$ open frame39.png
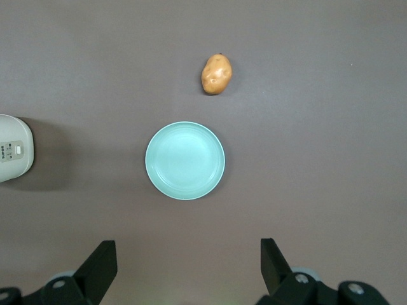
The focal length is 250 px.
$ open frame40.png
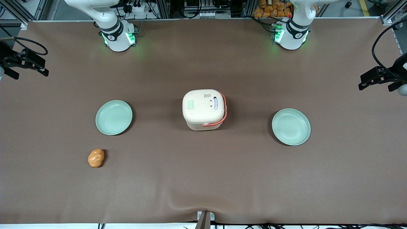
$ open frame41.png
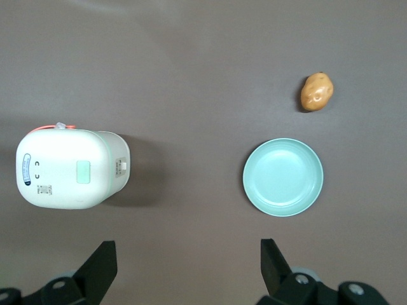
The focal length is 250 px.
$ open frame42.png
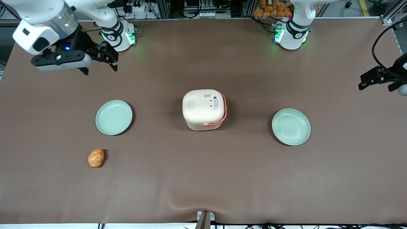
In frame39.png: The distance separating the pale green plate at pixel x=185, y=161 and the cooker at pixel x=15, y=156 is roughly 0.391 m.
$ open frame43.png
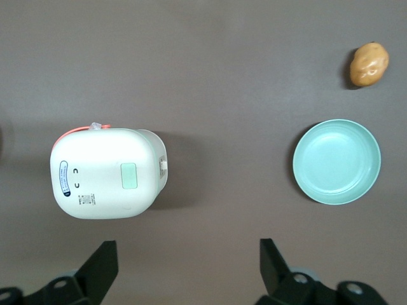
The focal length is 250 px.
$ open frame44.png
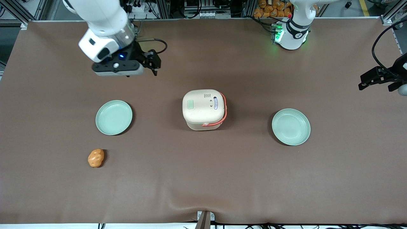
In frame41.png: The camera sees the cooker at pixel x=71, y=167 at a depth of 0.470 m.
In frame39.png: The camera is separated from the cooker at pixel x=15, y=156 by 0.554 m.
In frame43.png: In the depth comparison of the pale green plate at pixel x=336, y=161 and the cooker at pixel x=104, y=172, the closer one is the cooker.
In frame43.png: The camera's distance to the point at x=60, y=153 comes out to 0.419 m.
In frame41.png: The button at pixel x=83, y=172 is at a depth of 0.470 m.
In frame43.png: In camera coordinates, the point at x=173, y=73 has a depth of 0.579 m.
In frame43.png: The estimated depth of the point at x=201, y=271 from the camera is 0.627 m.
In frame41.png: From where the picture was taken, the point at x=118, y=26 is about 0.630 m away.
